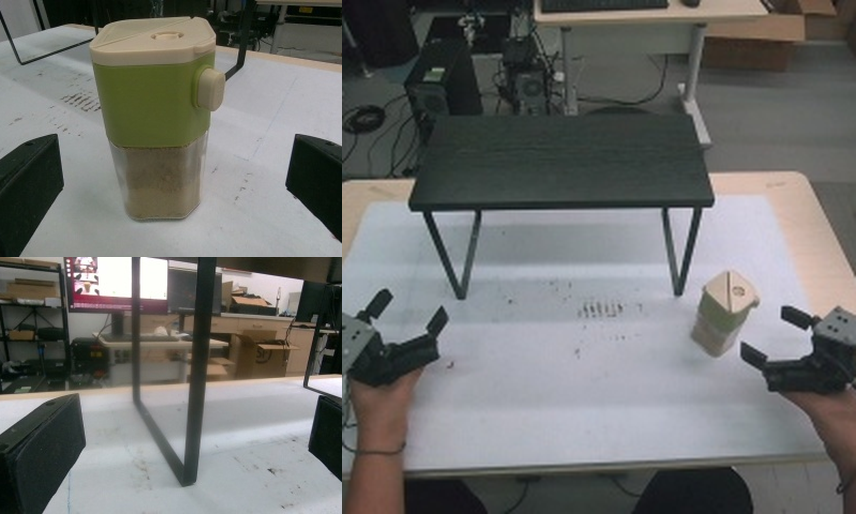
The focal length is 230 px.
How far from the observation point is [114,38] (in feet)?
0.37

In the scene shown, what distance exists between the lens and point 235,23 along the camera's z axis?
277.2 centimetres

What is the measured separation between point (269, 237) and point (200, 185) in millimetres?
56

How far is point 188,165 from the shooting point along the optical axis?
139 millimetres

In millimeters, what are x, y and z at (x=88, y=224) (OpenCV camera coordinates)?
(-61, 71, 167)

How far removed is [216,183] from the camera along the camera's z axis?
197 mm

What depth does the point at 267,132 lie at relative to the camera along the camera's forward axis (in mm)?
252

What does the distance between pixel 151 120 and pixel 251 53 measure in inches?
15.18

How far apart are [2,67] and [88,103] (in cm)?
25.8

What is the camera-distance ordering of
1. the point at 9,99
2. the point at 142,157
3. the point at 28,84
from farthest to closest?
the point at 28,84 → the point at 9,99 → the point at 142,157

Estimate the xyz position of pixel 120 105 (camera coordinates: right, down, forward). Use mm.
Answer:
(-24, -11, 110)

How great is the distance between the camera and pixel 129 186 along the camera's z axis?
0.480ft

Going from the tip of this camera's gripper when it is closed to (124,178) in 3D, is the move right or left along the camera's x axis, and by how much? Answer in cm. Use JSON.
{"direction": "left", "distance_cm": 2.9}

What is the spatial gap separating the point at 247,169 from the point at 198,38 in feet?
0.46

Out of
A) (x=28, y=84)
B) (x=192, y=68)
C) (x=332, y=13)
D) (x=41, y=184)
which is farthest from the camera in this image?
(x=332, y=13)

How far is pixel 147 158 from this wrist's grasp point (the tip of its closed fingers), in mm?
25

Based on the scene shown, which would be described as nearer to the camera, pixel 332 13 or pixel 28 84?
pixel 28 84

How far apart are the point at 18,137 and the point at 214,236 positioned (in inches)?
9.04

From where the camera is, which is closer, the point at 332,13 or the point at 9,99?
the point at 9,99

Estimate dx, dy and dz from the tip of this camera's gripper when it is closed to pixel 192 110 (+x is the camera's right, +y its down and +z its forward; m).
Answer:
(0.011, -0.015, 0.003)

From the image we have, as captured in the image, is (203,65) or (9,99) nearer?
(203,65)

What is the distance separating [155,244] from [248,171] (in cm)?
10.2

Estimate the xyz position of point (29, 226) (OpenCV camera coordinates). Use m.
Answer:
(-0.042, 0.029, 0.066)

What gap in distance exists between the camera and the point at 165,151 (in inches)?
5.05

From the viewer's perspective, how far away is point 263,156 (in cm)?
22.3

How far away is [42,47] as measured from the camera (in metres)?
0.52

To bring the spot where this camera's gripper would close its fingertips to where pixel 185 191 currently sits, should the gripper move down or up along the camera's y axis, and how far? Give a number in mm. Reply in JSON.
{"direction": "down", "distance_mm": 34}
